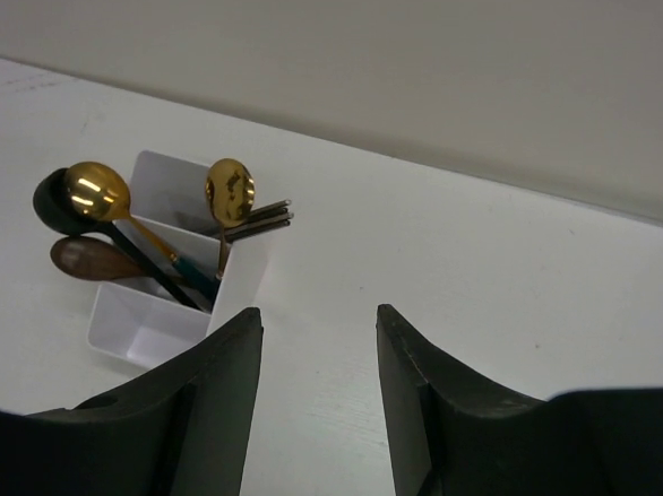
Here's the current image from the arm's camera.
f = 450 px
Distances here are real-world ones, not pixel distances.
> What's the length of the vector from the spot at (518, 310) to the spot at (119, 96)?
Around 50.9 cm
> From where the camera is, is the spot at (148, 185) the more distant one compared to the spot at (119, 96)? Return a boolean.
False
> If I drew a straight line from the spot at (485, 402) to the spot at (576, 189), how long would it be?
Around 49.3 cm
> Given the spot at (518, 310) and the spot at (485, 402), return the one closer to the camera.
The spot at (485, 402)
